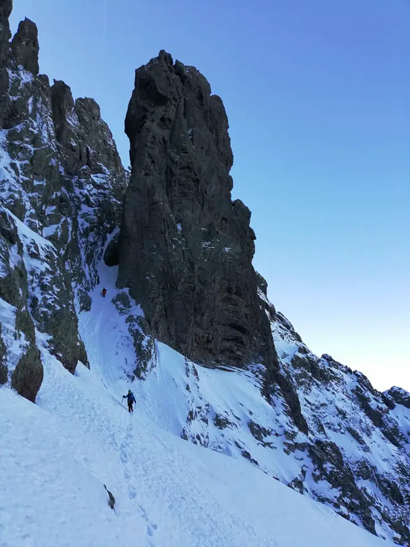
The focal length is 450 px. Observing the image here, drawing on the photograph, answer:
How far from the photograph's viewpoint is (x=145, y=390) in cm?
3491

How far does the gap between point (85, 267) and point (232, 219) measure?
21909 millimetres

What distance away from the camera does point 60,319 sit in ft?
83.1

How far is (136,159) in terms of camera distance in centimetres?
5078

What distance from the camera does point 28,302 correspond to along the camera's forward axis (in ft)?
81.0

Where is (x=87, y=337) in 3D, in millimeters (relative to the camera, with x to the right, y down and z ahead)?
(-9814, 5299, 37656)

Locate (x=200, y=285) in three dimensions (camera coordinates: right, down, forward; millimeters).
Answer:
(-475, 1299, 50219)

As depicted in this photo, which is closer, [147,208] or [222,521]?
[222,521]

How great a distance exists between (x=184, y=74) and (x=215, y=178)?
15.6m

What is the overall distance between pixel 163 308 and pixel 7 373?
30.5 m

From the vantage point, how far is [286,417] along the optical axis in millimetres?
50156

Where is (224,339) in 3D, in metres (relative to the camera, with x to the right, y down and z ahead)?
(2.35, 7.92, 53.88)

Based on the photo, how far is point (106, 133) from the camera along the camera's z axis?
227 feet

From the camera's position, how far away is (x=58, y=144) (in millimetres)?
56312

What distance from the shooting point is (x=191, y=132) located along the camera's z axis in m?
58.6

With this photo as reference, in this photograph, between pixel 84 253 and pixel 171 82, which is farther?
pixel 171 82

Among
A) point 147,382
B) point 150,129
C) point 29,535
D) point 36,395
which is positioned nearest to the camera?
point 29,535

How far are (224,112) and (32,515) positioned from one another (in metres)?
64.9

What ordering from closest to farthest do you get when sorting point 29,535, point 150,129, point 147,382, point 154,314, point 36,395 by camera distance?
point 29,535
point 36,395
point 147,382
point 154,314
point 150,129

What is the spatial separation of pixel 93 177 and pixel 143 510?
49.7 meters

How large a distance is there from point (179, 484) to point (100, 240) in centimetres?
3584

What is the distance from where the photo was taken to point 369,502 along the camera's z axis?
69.4 meters

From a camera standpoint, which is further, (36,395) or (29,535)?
(36,395)
